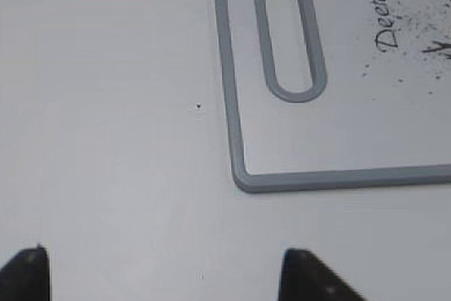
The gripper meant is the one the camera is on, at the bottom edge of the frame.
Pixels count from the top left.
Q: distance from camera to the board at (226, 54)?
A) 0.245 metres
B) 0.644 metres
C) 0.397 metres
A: C
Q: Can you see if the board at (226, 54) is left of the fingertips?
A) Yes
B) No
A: B
